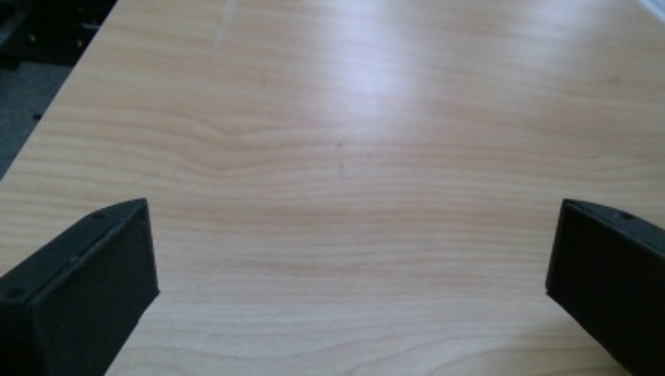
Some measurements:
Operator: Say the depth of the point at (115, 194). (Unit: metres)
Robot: around 0.168 metres
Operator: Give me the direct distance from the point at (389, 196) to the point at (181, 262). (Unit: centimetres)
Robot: around 10.0 centimetres
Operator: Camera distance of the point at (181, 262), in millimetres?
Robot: around 155 millimetres
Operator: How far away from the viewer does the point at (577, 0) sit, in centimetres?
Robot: around 41.3 centimetres
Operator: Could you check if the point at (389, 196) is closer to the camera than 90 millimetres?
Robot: nope
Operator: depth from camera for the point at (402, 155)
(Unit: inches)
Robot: around 8.5 inches
